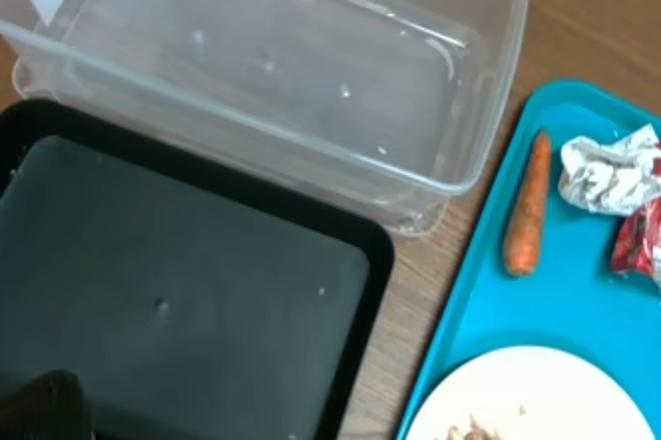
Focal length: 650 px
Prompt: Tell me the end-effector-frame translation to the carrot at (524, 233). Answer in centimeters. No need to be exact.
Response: Move the gripper 9 cm to the right, 17 cm down and 34 cm forward.

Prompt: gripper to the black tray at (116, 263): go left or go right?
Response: Going by the photo, left.

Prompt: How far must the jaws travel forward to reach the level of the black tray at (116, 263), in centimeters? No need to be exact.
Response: 29 cm ahead.

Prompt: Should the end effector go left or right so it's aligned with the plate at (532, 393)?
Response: Right.

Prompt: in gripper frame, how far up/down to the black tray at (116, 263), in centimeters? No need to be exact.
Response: Go 16 cm down.

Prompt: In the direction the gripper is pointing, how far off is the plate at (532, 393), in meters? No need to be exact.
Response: Something like 0.27 m.

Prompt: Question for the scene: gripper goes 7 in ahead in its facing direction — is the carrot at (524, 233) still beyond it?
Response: yes

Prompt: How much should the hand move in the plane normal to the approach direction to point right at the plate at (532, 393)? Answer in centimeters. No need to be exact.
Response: To line the gripper up with the plate at (532, 393) in its own frame, it should move 9 cm to the right and 26 cm down.

